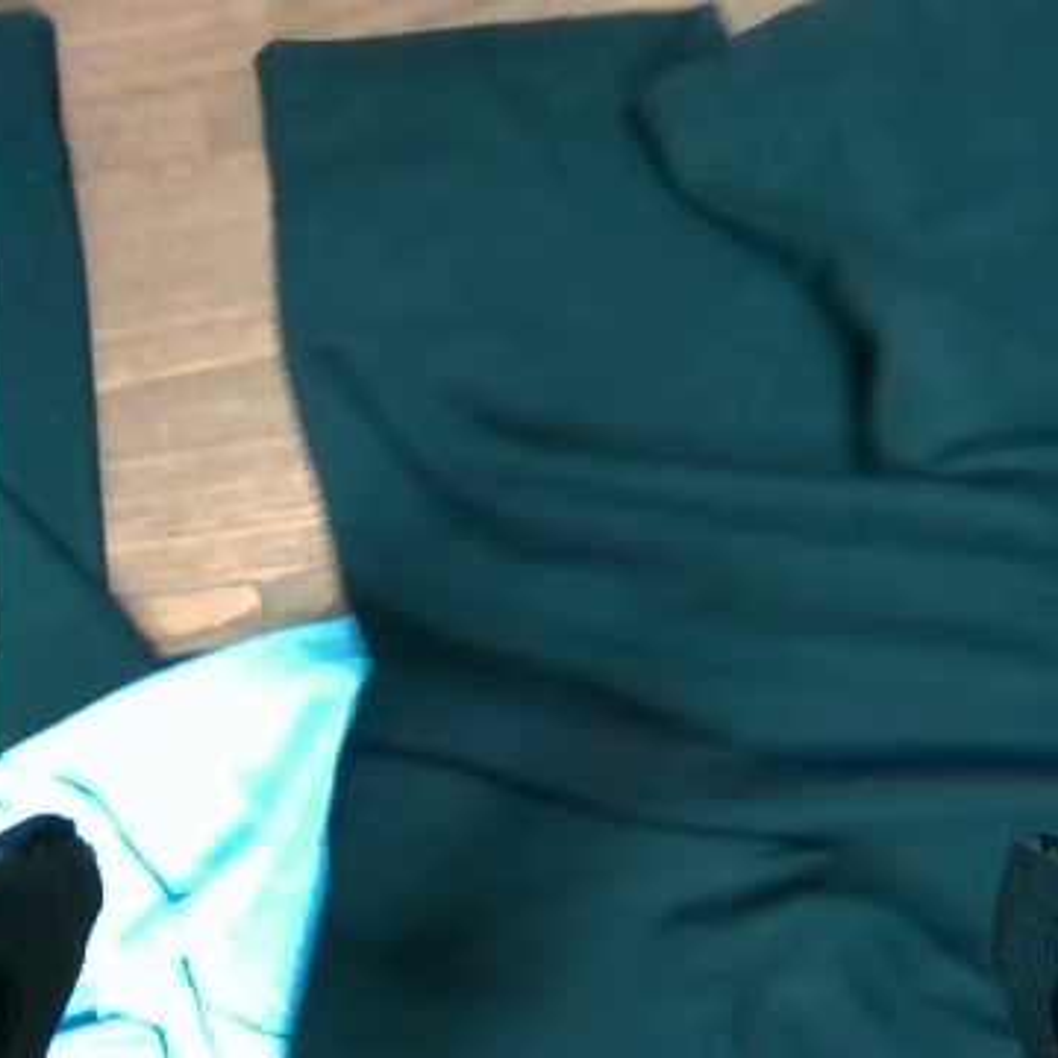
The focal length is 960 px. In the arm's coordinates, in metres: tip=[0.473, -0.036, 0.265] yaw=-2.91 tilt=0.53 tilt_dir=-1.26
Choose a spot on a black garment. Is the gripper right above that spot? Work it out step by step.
Black garment: at (891, 421)
Spot straight below the gripper: (572, 675)
Offset right in the picture ≈ 0.121 m
Offset up in the picture ≈ 0.098 m
Picture right, in the arm's axes = (cos(yaw), sin(yaw)) = (cos(-2.91), sin(-2.91)) = (-0.973, -0.230)
Picture up, in the arm's axes = (-sin(yaw), cos(yaw)) = (0.230, -0.973)
Move = offset right × picture right + offset up × picture up = 0.121 × (-0.973, -0.230) + 0.098 × (0.230, -0.973) = (-0.095, -0.123) m
Goal = tip + move = (0.473, -0.036) + (-0.095, -0.123) = (0.378, -0.159) m
Length of the move = √((-0.095)² + (-0.123)²) = 0.155 m
Lined up (within 0.02 m)? 0.155 ≥ 0.02, so no
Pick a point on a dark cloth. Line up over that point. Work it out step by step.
Dark cloth: at (69, 648)
Spot straight below the gripper: (572, 675)
Offset right in the picture ≈ -0.190 m
Offset up in the picture ≈ 0.007 m
Picture right, in the arm's axes = (cos(yaw), sin(yaw)) = (cos(-2.91), sin(-2.91)) = (-0.973, -0.230)
Picture up, in the arm's axes = (-sin(yaw), cos(yaw)) = (0.230, -0.973)
Move = offset right × picture right + offset up × picture up = -0.190 × (-0.973, -0.230) + 0.007 × (0.230, -0.973) = (0.186, 0.037) m
Goal = tip + move = (0.473, -0.036) + (0.186, 0.037) = (0.659, 0.001) m
Length of the move = √(0.186² + 0.037²) = 0.190 m
Lined up before the move (within 0.02 m)? 0.190 ≥ 0.02, so no
